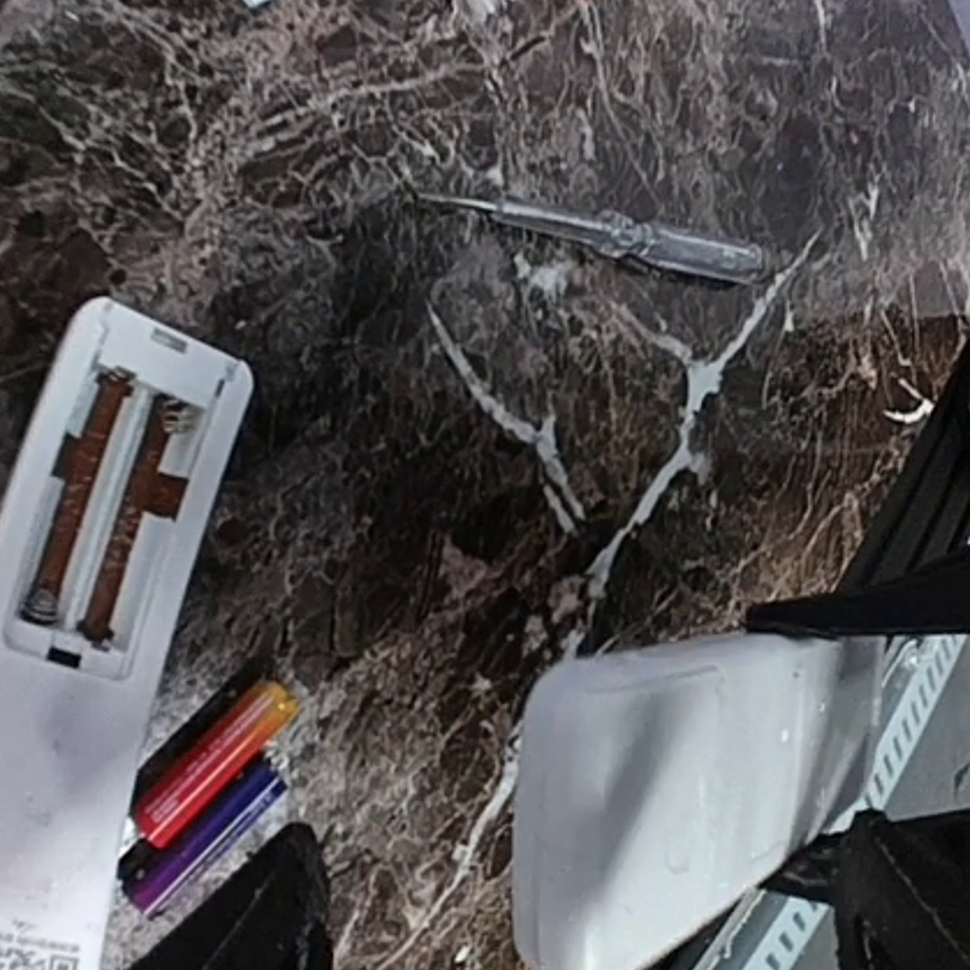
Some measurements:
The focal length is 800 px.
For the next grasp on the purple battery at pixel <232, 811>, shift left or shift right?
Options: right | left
left
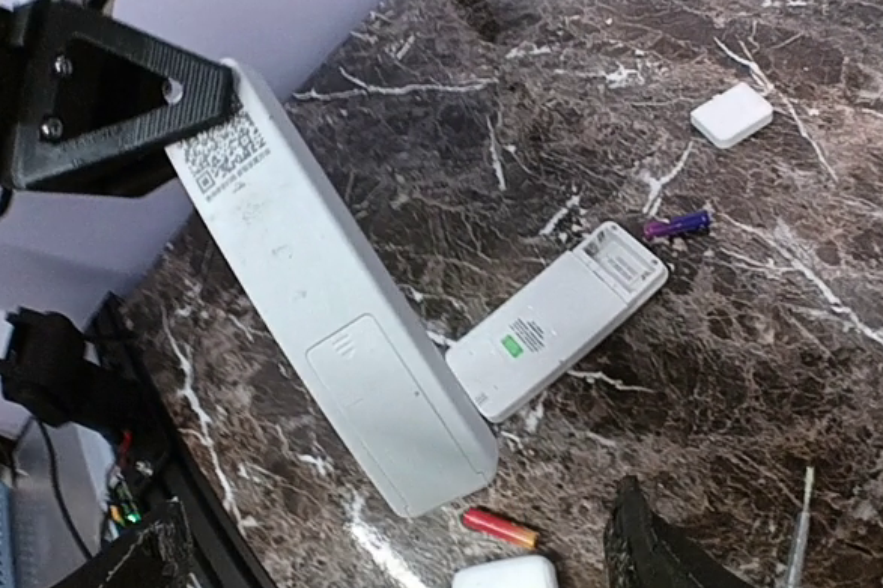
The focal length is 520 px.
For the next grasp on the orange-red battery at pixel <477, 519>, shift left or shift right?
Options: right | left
right
